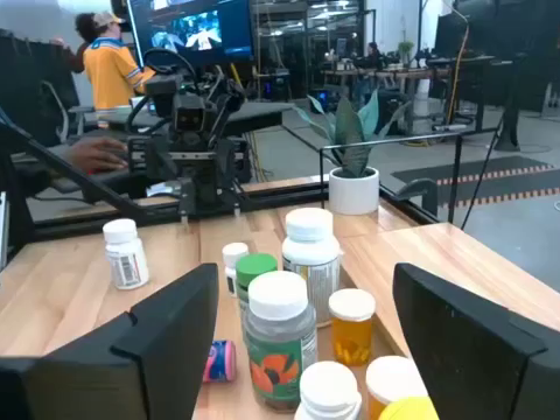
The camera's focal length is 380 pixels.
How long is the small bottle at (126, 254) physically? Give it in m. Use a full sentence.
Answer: At full length, the small bottle at (126, 254) measures close to 0.099 m.
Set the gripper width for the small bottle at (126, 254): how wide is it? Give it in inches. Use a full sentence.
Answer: From the image, the width of the small bottle at (126, 254) is estimated at 1.9 in.
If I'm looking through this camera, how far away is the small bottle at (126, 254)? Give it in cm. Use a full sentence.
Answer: The distance from the camera to the small bottle at (126, 254) is 52.5 cm.
